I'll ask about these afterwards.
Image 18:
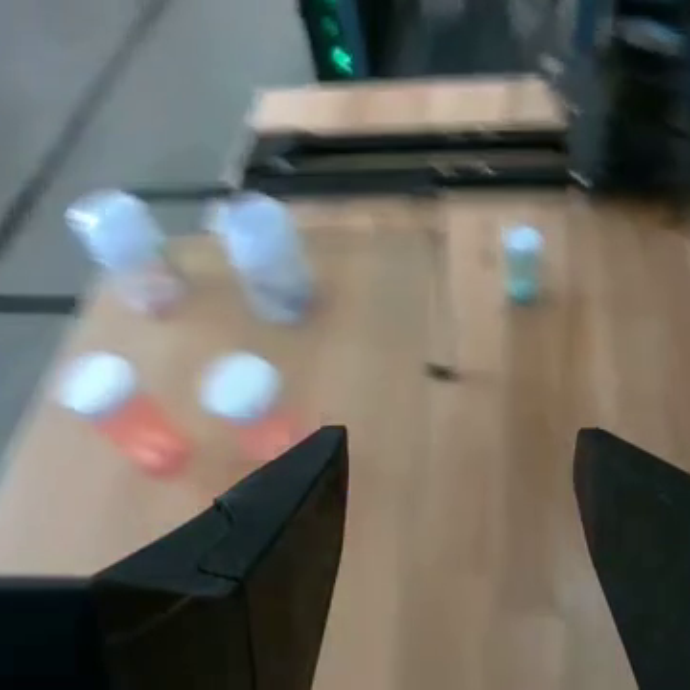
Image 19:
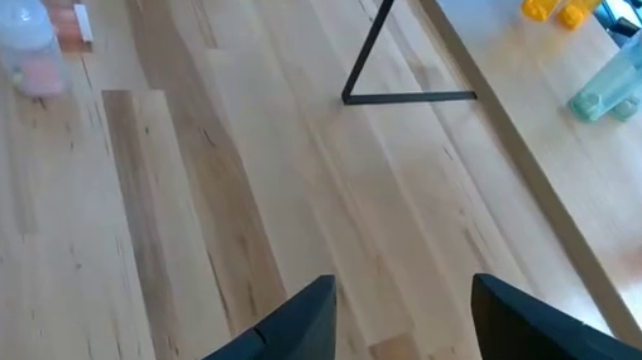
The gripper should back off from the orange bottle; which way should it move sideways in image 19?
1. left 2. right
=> 1
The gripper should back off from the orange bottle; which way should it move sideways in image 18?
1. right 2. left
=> 1
